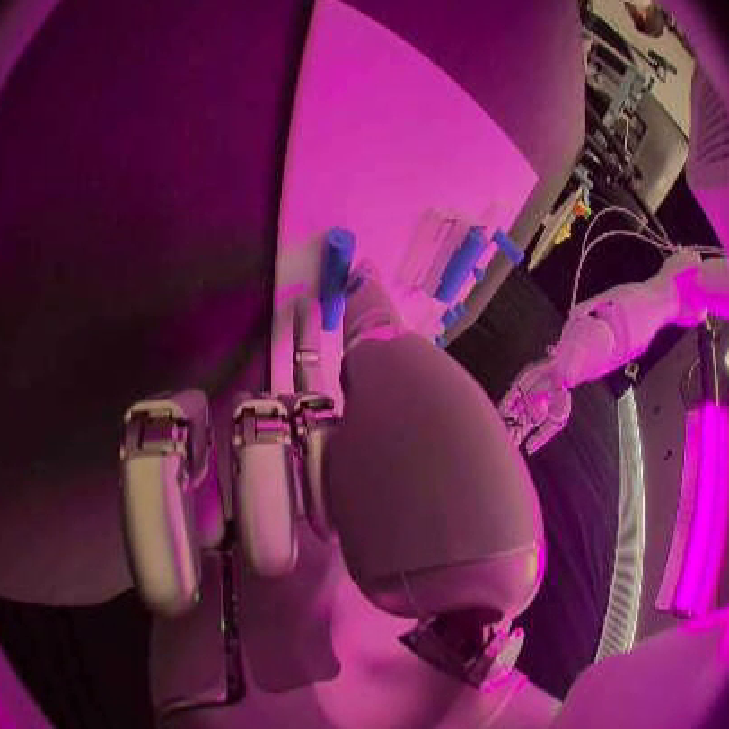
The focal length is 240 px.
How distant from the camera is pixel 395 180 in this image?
0.372 ft

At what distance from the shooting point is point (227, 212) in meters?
0.070

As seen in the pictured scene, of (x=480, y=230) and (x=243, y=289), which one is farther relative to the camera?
(x=480, y=230)

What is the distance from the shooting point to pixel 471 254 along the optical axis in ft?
0.583

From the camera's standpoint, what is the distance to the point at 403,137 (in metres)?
0.096

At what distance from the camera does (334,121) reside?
2.81 inches

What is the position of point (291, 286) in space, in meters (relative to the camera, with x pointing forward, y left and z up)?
(0.115, 0.036, 0.031)

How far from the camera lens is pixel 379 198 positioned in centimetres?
11.5

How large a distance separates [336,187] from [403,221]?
0.062 m

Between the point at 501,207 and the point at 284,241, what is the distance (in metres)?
0.265

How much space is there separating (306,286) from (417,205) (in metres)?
0.083

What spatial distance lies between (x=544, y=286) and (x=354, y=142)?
2.590m

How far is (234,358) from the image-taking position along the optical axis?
0.118m

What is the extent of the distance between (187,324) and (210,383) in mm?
39

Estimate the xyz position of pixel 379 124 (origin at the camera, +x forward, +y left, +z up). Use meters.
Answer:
(0.084, -0.007, 0.082)

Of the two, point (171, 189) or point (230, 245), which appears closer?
point (171, 189)

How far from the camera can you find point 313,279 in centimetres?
12.3

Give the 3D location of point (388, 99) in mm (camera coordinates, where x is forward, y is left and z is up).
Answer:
(77, -11, 89)

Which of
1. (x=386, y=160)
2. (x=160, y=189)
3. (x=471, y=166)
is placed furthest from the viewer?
(x=471, y=166)

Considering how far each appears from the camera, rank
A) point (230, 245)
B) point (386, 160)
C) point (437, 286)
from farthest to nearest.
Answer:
point (437, 286)
point (386, 160)
point (230, 245)

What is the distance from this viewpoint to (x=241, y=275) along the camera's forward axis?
0.300 feet

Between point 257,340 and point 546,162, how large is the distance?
42.4 cm

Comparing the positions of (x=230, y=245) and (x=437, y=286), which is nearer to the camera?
(x=230, y=245)
